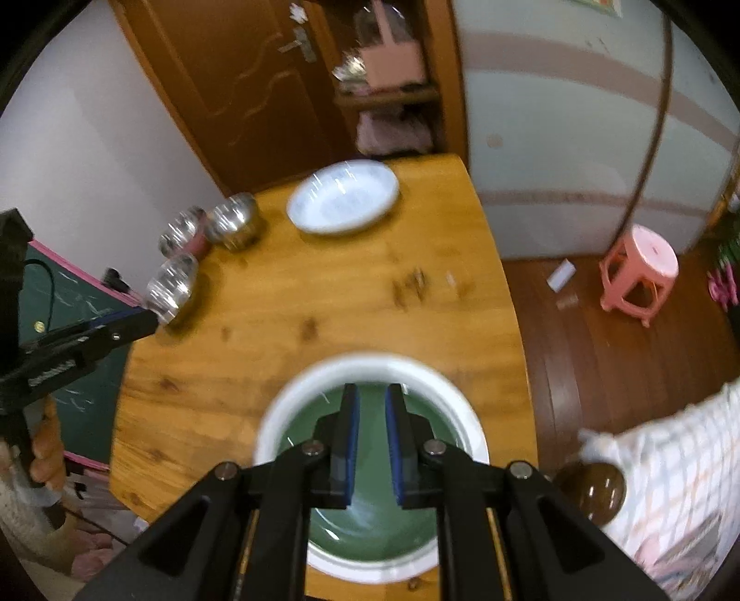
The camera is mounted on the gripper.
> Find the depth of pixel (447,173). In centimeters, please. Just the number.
42.9
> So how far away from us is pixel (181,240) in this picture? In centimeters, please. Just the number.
47.5
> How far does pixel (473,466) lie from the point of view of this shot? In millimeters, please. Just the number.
67
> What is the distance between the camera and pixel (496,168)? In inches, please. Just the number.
28.3
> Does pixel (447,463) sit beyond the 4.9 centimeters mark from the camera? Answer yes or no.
yes
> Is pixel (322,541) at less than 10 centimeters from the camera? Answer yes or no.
no
